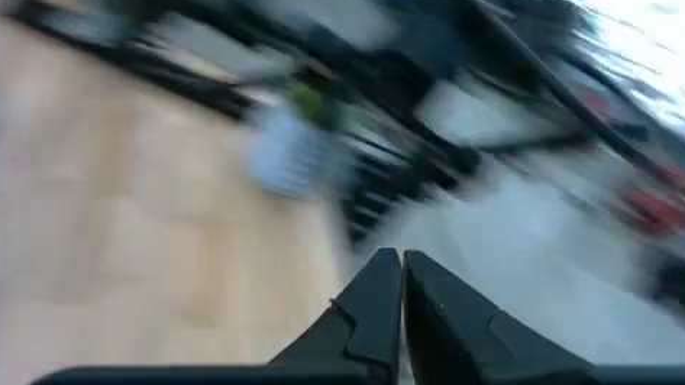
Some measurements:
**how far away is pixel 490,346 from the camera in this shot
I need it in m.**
0.061 m

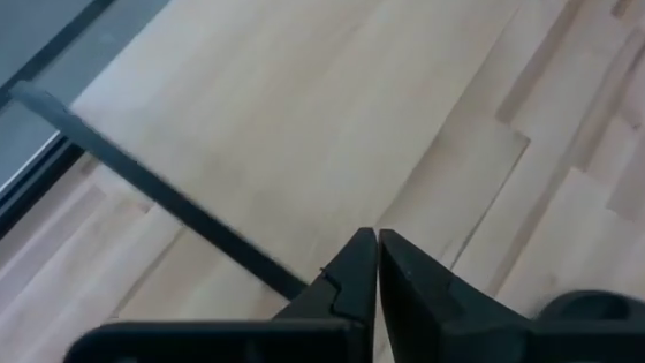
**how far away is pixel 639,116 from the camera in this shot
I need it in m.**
0.357 m

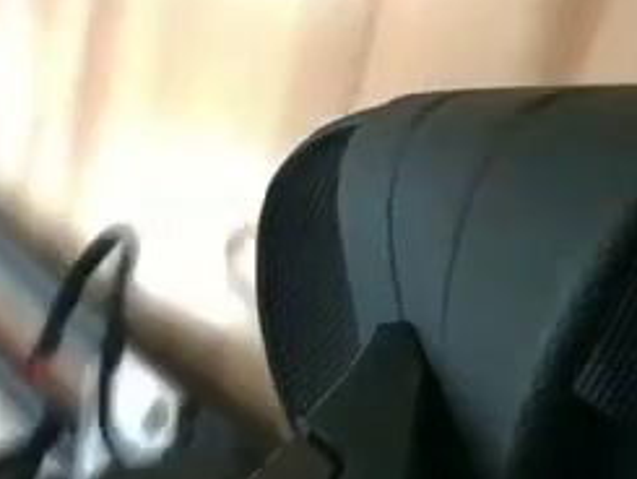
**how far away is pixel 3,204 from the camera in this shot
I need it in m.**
0.417 m

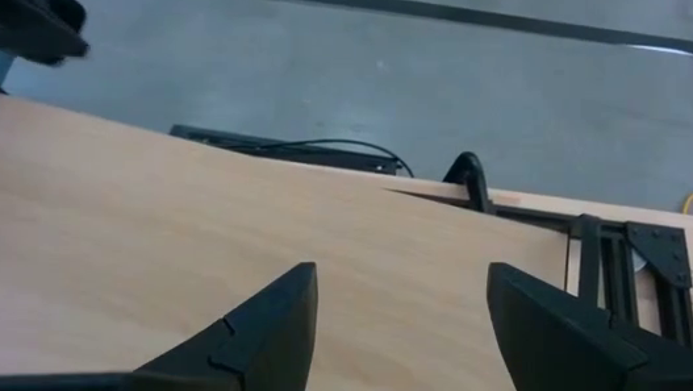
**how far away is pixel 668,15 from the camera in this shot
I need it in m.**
1.709 m

